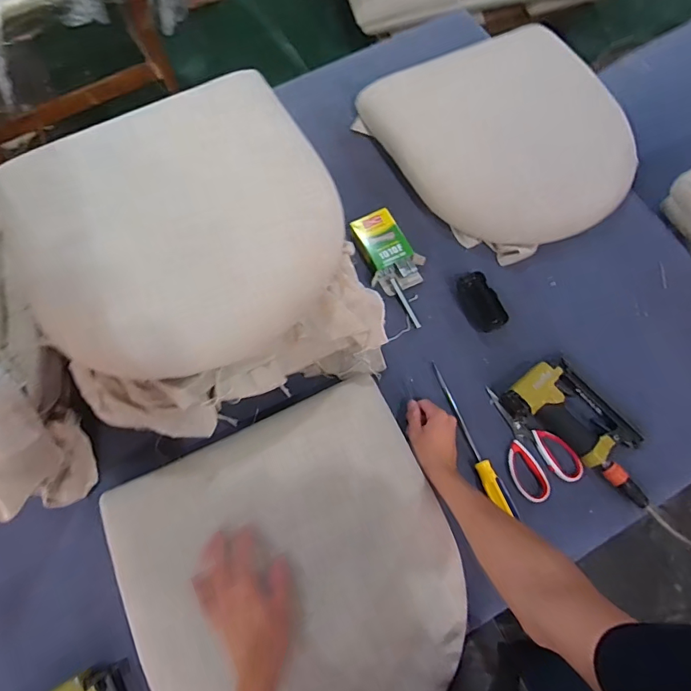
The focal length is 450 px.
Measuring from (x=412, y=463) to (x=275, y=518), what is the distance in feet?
0.70

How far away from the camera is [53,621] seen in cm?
67.4

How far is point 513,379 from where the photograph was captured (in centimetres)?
76.3

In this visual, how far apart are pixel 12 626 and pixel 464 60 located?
110.4 cm

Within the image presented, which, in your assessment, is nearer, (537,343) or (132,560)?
(132,560)

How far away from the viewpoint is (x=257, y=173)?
633mm

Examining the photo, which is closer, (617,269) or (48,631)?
(48,631)

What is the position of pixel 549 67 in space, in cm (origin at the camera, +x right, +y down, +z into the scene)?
(33.9, -46.3, 75.9)

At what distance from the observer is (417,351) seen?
2.581ft

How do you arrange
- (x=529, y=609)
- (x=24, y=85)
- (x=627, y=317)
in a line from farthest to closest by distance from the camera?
(x=24, y=85) → (x=627, y=317) → (x=529, y=609)

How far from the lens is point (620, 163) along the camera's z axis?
32.88 inches

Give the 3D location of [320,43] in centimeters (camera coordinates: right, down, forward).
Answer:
(-11.7, -140.0, 211.1)

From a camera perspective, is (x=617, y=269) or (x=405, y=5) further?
(x=405, y=5)

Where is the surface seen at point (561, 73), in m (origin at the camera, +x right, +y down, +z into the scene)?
(0.368, -0.464, 0.780)

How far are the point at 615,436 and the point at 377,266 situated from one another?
1.573ft

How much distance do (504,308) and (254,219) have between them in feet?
1.47

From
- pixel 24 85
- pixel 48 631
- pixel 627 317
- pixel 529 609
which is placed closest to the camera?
pixel 529 609

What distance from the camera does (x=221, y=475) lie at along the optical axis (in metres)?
0.66

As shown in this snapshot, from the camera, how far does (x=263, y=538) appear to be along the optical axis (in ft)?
2.04

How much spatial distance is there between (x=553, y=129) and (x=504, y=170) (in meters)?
0.11

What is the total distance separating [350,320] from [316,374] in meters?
0.15

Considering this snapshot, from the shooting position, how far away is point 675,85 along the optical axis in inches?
44.83

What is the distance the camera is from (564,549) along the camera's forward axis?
0.66m
